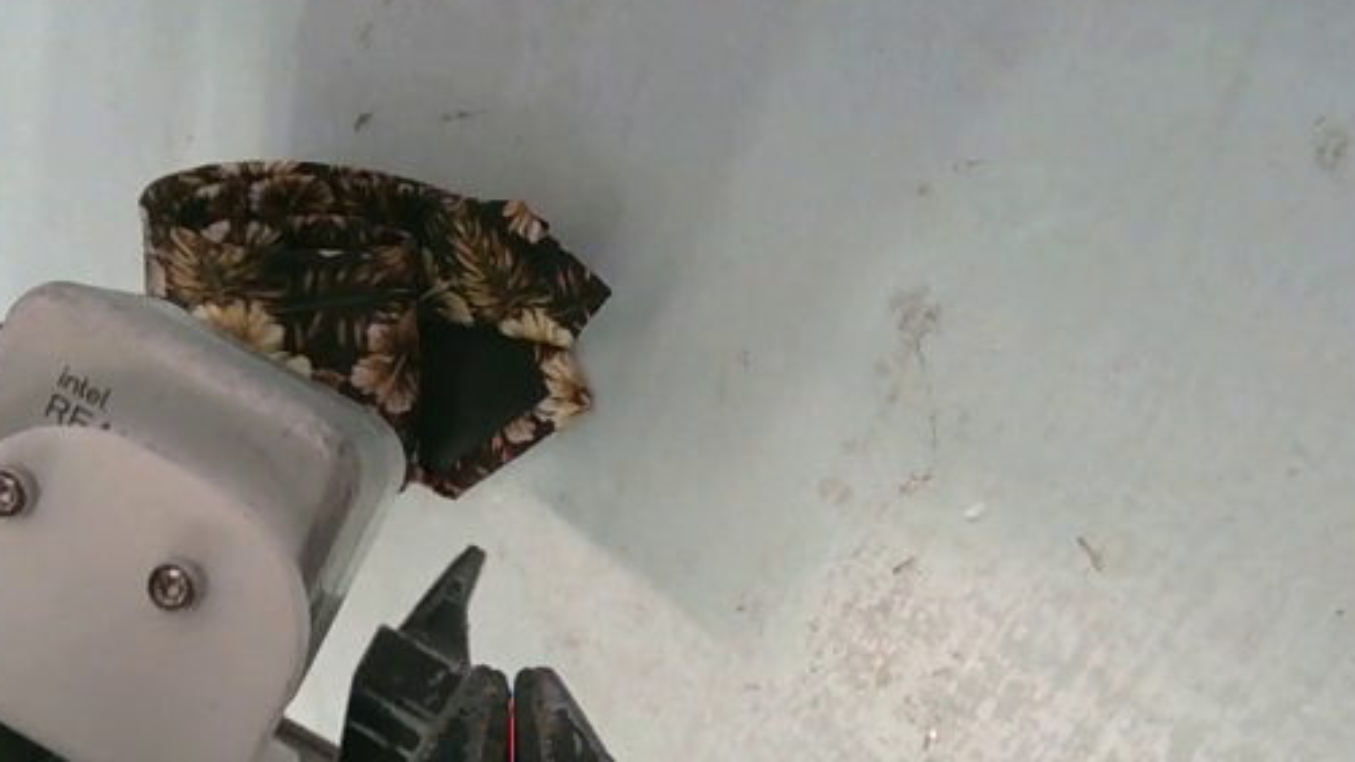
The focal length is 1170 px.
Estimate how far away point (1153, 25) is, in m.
0.189
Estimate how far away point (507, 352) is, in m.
0.286
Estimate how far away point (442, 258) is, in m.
0.279
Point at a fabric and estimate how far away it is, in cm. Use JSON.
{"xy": [404, 287], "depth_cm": 28.2}
